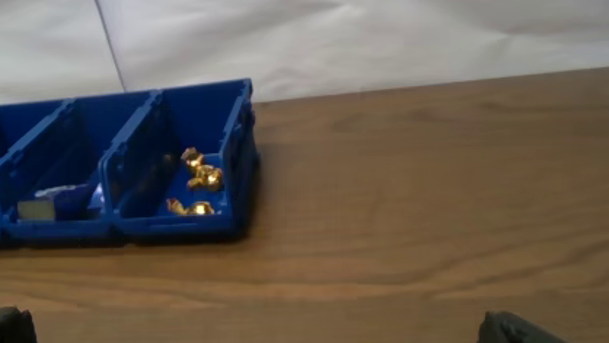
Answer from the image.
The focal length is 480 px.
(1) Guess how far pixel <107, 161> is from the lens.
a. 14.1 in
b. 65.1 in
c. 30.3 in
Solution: a
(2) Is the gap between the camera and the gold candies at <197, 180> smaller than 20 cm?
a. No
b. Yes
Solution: a
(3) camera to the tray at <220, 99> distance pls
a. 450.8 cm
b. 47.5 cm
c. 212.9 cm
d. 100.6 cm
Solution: b
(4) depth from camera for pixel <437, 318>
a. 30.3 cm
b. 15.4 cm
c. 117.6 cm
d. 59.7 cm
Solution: a
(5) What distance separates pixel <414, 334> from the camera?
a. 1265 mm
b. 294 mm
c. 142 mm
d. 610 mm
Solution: b
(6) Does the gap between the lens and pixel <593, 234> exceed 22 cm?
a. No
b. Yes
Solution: b
